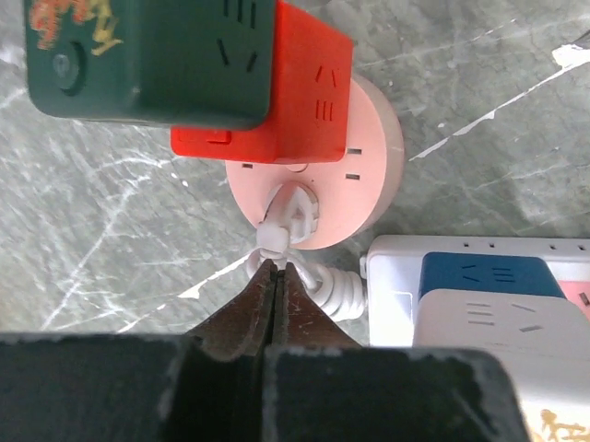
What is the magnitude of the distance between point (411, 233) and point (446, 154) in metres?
0.052

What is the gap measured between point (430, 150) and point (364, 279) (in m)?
0.088

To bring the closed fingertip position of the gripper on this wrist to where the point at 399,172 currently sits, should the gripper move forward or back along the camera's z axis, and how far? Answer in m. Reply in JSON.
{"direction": "forward", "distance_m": 0.074}

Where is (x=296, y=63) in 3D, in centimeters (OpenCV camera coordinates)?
(0.1, -5.5, 13.9)

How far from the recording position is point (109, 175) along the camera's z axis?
312 millimetres

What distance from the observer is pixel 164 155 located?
11.38 inches

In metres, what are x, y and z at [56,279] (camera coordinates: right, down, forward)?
(-0.226, 0.055, 0.375)

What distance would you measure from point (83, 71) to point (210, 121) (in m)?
0.034

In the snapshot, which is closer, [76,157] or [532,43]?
[532,43]

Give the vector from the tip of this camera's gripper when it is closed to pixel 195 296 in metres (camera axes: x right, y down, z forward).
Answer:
(-0.075, 0.043, 0.174)

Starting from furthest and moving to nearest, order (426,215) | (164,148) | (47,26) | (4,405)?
(164,148)
(426,215)
(47,26)
(4,405)

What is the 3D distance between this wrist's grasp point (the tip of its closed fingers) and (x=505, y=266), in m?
0.108

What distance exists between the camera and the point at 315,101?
0.156 m

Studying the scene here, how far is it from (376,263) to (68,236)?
27.7cm

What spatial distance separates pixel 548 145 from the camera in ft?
0.673

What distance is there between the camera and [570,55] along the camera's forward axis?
19.0 centimetres

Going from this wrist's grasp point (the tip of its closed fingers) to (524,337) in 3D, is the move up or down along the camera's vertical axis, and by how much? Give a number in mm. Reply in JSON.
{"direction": "down", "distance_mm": 19}

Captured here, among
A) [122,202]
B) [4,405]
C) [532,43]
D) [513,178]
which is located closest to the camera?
[4,405]

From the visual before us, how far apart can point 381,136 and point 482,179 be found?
0.236 ft

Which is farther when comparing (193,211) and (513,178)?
(193,211)

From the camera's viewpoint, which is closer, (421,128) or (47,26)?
(47,26)

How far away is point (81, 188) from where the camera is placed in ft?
1.073

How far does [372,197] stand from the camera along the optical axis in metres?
0.198

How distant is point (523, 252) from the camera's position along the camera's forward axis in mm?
207

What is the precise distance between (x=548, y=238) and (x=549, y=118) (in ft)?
0.213

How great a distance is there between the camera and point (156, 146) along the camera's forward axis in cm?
28.9

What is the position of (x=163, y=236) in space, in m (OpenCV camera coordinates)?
(-0.103, 0.012, 0.313)
